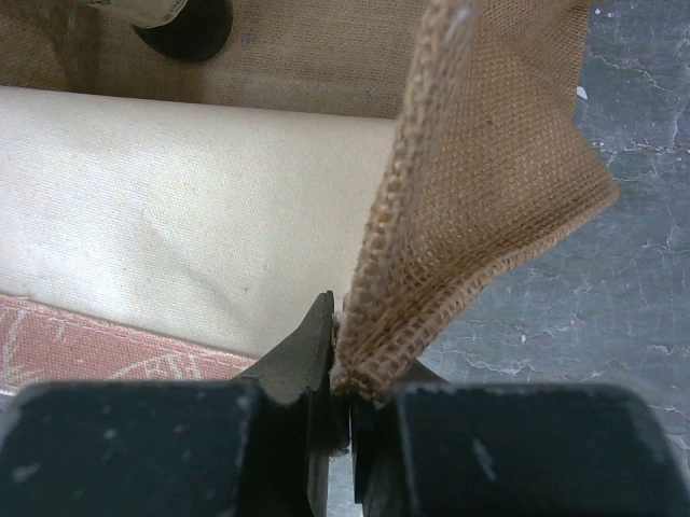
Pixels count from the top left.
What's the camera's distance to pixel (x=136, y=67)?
11.5 in
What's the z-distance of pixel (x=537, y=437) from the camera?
1.3 in
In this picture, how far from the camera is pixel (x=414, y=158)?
2.8 in
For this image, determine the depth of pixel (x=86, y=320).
5.9 in
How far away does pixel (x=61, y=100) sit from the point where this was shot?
6.0 in
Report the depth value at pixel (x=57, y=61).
9.8 in
